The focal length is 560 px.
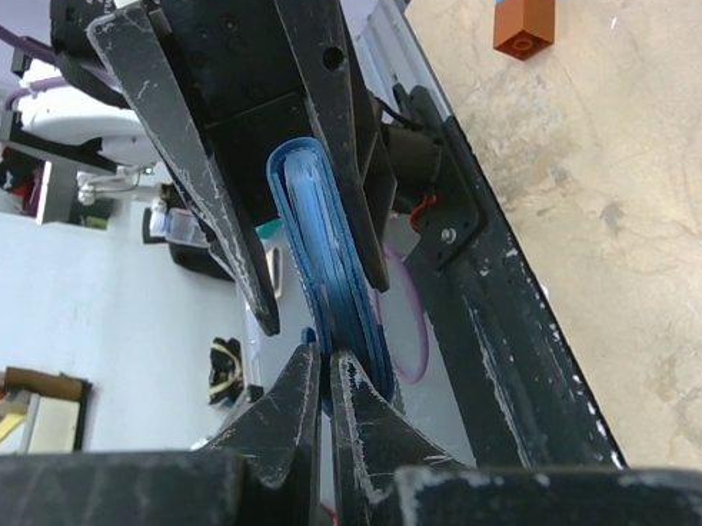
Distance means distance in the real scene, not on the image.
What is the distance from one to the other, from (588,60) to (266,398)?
384 millimetres

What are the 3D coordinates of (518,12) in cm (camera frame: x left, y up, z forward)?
(-12.3, 18.5, 42.4)

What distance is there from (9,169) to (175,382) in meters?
1.390

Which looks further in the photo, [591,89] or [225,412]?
[225,412]

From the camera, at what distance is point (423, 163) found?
0.503m

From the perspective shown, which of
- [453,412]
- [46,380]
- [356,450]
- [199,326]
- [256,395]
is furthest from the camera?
[199,326]

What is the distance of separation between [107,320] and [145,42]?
2727mm

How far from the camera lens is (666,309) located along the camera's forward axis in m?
0.317

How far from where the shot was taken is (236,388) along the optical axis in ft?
8.516

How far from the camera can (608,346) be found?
34.5 centimetres

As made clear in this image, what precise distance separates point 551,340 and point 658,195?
0.113 meters

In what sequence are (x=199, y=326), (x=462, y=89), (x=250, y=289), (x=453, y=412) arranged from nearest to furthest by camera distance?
(x=250, y=289)
(x=453, y=412)
(x=462, y=89)
(x=199, y=326)

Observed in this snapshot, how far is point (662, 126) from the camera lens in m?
0.339

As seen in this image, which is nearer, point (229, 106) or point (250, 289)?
point (250, 289)

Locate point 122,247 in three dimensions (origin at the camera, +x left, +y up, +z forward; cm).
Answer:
(121.2, 7.9, 293.8)

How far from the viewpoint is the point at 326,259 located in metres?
0.137

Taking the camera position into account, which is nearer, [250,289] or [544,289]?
[250,289]

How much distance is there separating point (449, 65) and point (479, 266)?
0.704ft

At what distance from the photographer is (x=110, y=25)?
187 mm

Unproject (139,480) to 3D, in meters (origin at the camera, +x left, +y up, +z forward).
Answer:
(0.012, -0.013, 0.032)

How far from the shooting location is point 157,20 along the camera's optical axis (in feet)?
0.631

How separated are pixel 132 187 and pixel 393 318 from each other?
51.27 inches

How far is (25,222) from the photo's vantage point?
2716 millimetres
